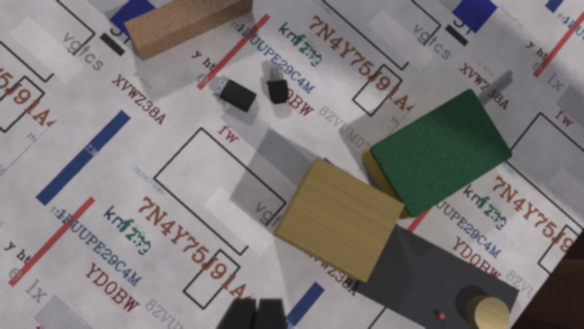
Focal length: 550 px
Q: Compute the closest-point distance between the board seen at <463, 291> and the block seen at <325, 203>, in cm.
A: 0.5
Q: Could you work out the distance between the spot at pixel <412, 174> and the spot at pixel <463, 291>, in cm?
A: 11.3
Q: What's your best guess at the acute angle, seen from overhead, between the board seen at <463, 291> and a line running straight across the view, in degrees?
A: 27
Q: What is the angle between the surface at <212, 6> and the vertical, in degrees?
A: 90
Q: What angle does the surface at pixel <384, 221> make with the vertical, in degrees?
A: 90
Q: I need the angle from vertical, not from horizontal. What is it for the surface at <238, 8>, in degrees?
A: 0
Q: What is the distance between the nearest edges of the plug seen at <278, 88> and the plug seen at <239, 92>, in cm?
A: 1.1
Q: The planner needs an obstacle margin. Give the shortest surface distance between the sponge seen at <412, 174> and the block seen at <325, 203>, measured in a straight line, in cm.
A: 0.6
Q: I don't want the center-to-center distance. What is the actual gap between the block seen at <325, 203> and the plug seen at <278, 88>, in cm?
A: 6.0
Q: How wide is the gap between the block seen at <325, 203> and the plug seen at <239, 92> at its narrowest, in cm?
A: 7.2
